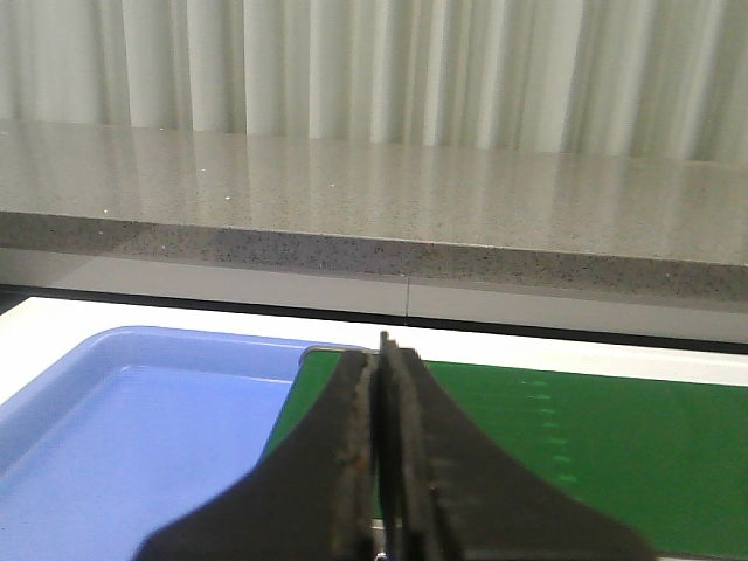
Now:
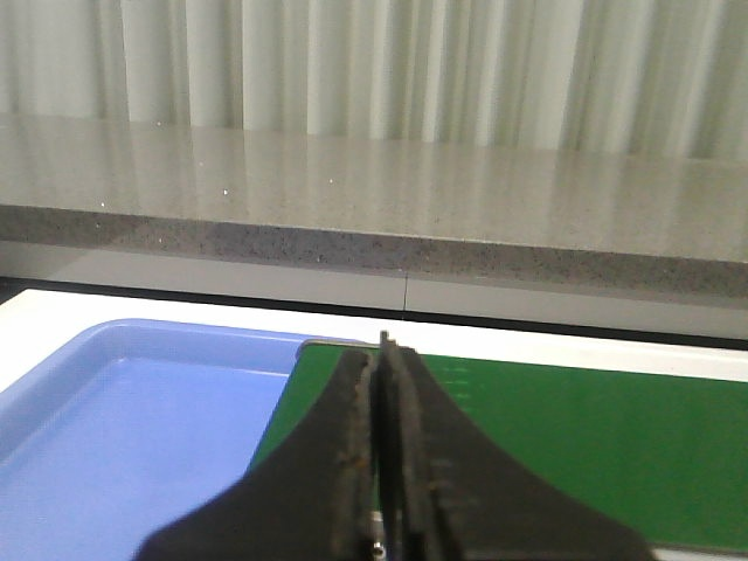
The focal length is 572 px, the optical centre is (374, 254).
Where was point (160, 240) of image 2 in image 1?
[163, 246]
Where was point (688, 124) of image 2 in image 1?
[690, 126]
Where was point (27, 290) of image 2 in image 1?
[30, 298]
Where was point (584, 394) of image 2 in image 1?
[586, 401]
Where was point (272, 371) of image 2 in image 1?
[276, 378]
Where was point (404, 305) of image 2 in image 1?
[406, 311]
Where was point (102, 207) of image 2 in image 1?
[105, 214]
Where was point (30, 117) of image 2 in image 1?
[33, 123]
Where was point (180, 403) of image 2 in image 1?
[183, 411]
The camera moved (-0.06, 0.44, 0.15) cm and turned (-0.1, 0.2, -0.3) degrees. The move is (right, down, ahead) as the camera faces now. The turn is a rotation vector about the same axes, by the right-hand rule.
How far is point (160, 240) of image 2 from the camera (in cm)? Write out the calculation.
In image 1: (163, 246)
Lens distortion: small
Corrected for the turn = (163, 246) rotated by (0.1, -0.2, 0.3) degrees = (161, 244)
Parallax in y = 244 - 240 = 4 px, too small to triangulate
Estimated depth: about 59.9 cm
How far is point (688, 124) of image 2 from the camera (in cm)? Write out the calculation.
In image 1: (690, 126)
Lens distortion: small
Corrected for the turn = (690, 126) rotated by (0.1, -0.2, 0.3) degrees = (688, 127)
Parallax in y = 127 - 124 = 3 px, too small to triangulate
Estimated depth: about 102.9 cm
